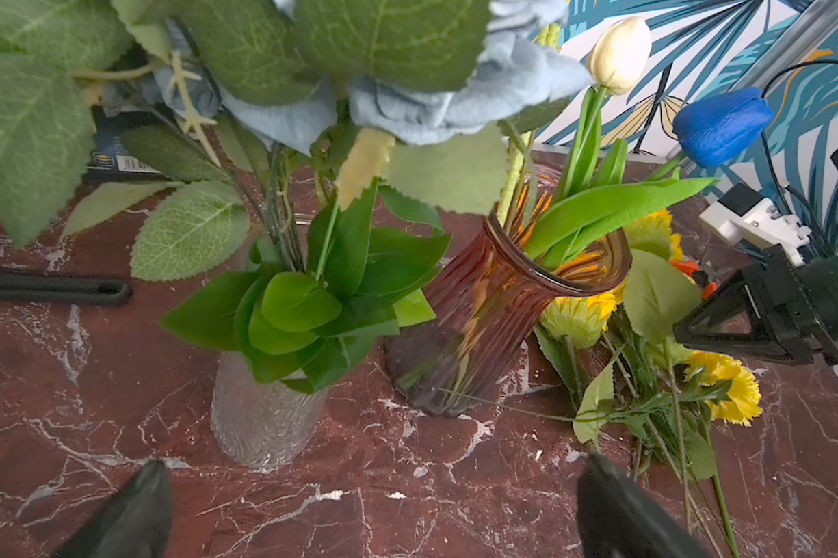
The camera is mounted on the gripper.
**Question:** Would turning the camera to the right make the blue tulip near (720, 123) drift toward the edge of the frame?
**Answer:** no

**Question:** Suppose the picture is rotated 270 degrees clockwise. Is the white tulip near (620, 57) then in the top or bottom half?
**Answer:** top

